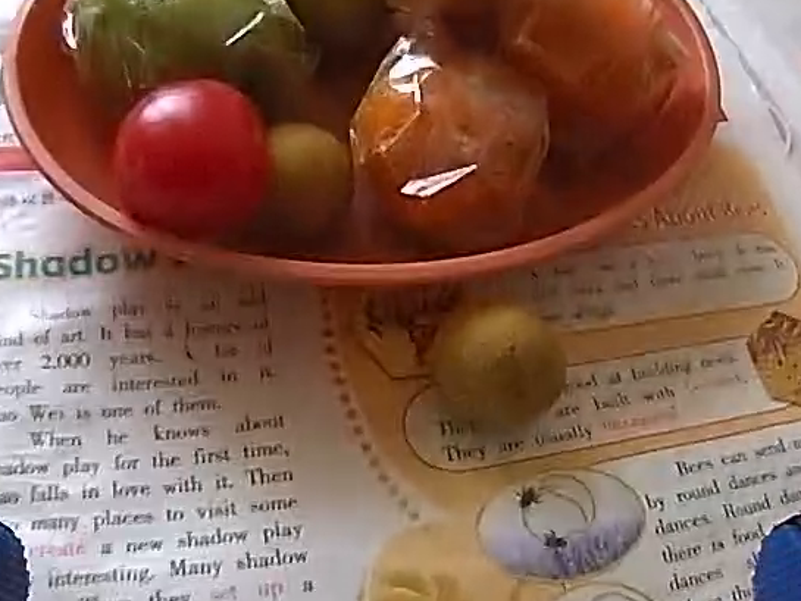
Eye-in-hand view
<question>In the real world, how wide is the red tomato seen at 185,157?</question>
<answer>~2.7 cm</answer>
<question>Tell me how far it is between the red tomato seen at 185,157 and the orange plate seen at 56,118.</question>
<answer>~4.2 cm</answer>
